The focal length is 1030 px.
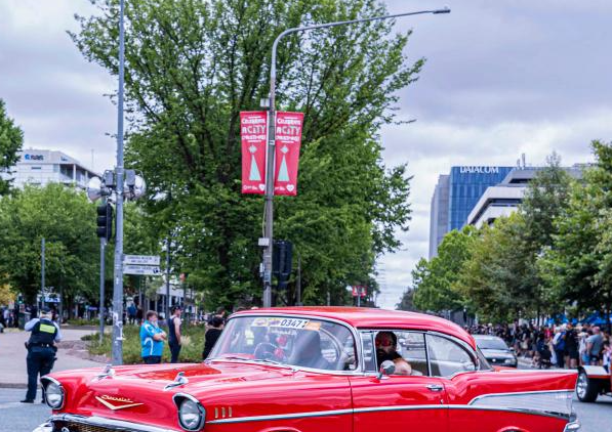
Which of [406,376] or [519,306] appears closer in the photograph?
[406,376]

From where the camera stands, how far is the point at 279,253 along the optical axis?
22075mm

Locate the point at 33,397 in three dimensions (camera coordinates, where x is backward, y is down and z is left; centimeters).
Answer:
(-1661, 297, 445)

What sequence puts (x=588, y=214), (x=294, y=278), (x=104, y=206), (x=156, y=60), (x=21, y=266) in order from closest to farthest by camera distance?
(x=104, y=206), (x=156, y=60), (x=588, y=214), (x=294, y=278), (x=21, y=266)

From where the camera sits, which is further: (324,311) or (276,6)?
(276,6)

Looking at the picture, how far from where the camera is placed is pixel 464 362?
944 cm

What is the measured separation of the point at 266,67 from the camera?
32051 mm

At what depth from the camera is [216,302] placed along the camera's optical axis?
110 feet

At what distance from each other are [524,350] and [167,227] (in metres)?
32.3

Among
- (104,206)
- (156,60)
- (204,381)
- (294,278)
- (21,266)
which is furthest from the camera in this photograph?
(21,266)

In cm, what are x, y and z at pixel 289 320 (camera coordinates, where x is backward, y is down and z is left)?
(-866, 89, 14)

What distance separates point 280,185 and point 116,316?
15.7ft

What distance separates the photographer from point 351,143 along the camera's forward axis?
33444mm

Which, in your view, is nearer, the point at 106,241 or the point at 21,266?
the point at 106,241

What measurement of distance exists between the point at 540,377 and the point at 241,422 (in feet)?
12.3

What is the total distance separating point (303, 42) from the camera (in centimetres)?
3219

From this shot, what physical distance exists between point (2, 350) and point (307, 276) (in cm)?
1231

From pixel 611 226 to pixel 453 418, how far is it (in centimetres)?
2737

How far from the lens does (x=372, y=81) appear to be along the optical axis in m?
33.3

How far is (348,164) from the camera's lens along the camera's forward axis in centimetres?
3338

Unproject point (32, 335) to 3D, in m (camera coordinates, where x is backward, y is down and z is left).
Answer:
(-15.73, 1.85, 4.23)

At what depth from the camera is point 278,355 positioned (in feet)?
27.6

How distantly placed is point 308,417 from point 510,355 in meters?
26.0
